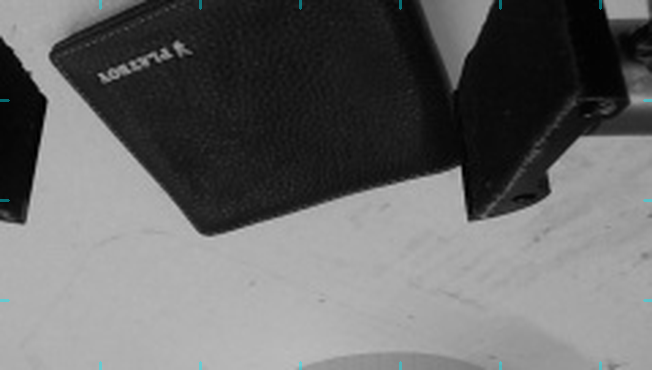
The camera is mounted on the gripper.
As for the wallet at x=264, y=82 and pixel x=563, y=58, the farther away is the wallet at x=264, y=82.
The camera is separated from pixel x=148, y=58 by 18cm.
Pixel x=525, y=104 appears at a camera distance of 8cm.
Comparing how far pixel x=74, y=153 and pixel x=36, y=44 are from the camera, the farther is pixel x=74, y=153.
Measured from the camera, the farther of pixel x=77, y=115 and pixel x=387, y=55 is pixel x=77, y=115.
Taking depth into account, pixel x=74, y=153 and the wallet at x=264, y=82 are 9cm apart.
